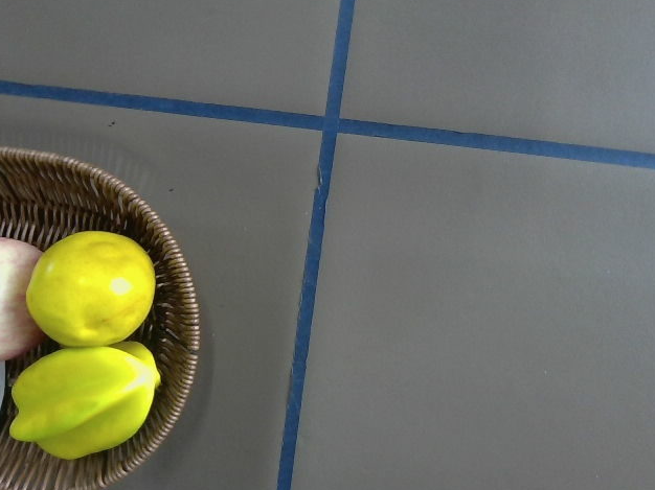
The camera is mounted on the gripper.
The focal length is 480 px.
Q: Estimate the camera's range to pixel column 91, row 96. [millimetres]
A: Roughly 351 millimetres from the viewpoint.
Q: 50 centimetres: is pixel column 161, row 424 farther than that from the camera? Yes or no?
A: No
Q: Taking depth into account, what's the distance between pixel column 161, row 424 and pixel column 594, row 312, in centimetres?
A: Around 30.1 centimetres.
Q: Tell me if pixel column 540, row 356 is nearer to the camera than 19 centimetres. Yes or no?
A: No
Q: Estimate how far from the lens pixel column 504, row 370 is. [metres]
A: That's 0.340 metres.
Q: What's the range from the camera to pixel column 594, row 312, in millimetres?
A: I'd estimate 333 millimetres.
